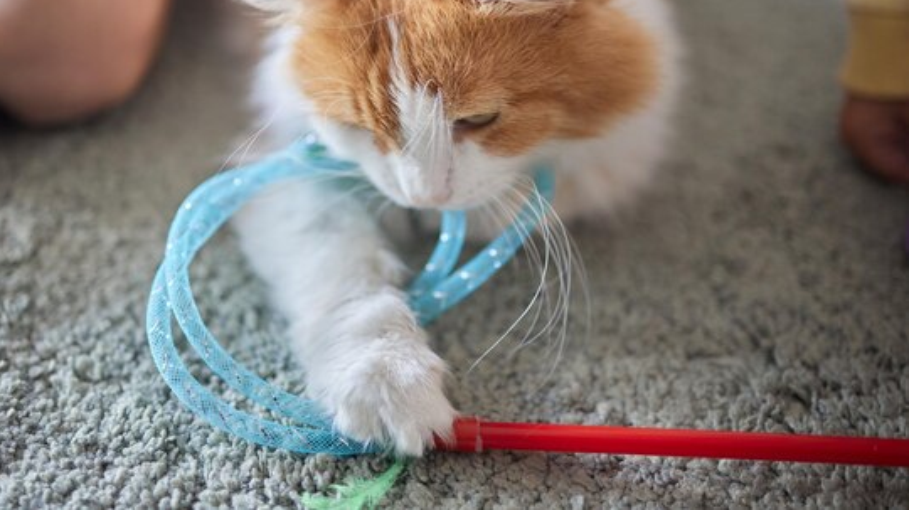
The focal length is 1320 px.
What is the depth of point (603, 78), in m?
0.381
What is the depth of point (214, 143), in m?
0.471
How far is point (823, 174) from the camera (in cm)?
46.7
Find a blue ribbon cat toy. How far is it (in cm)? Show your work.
Pixel: (238, 376)
Edges: (154, 355), (551, 194)
Size in pixels = √((551 − 154)² + (355 − 194)²) = 428 px
Actual size ≈ 12.5 cm
Distance = focal length × actual size / size in pixels = 1320 × 12.5 / 428 = 38.6 cm
